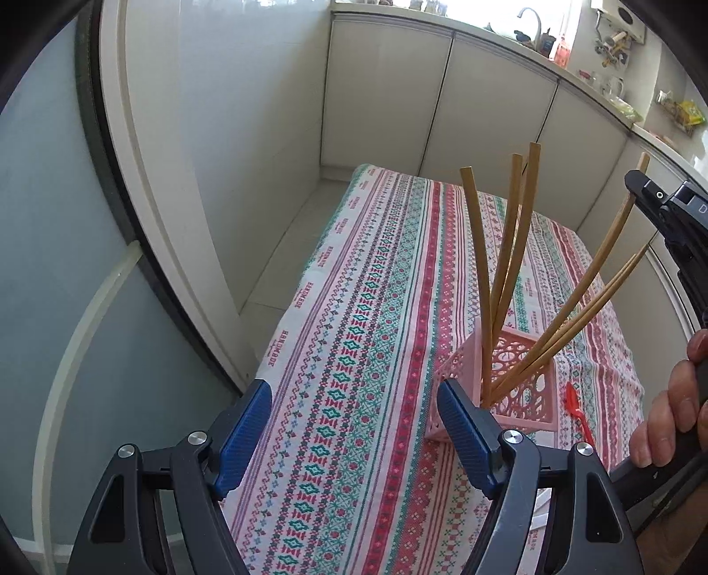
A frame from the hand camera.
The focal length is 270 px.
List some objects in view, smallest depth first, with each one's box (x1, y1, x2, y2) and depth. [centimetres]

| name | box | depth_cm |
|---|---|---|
| wooden chopstick | [490, 154, 523, 322] | 14.2 |
| pink plastic basket | [425, 317, 558, 441] | 17.3 |
| red plastic spoon | [565, 383, 596, 452] | 24.8 |

